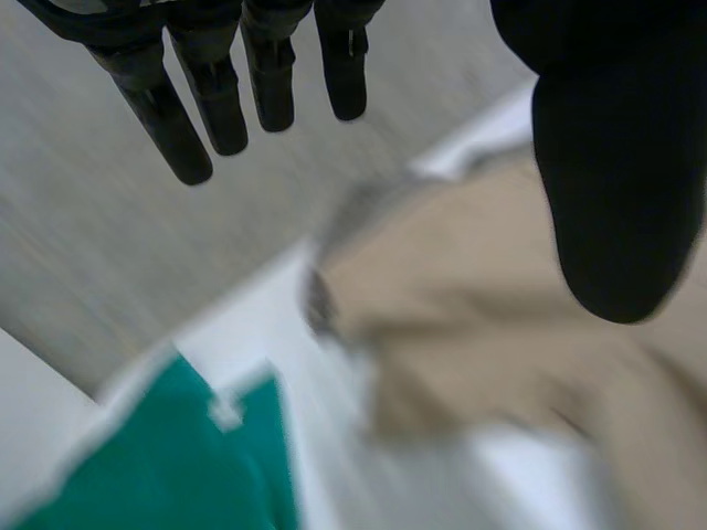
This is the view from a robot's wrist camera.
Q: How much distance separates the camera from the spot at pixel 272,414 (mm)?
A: 378
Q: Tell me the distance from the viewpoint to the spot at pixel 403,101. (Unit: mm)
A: 626
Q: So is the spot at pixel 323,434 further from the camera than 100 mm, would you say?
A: Yes.
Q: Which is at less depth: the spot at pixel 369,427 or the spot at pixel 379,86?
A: spot at pixel 369,427
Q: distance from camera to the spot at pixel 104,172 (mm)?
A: 474
